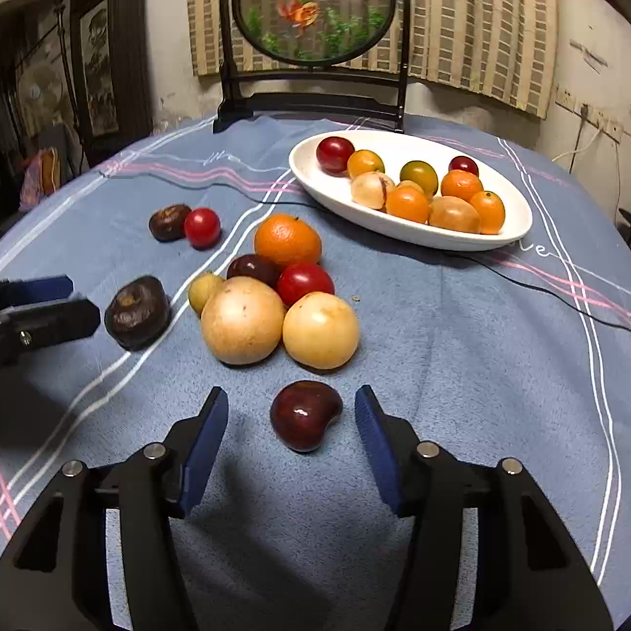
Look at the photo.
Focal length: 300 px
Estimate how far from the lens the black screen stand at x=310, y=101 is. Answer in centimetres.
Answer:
about 46.4 cm
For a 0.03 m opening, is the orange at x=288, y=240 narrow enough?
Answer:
nope
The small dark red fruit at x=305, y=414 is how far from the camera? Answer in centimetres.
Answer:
about 11.6 cm
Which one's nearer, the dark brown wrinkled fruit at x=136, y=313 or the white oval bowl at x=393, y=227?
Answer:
the dark brown wrinkled fruit
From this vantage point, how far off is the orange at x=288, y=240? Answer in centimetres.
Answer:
about 17.9 cm
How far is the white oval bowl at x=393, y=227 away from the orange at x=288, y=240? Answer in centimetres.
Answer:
about 7.5 cm
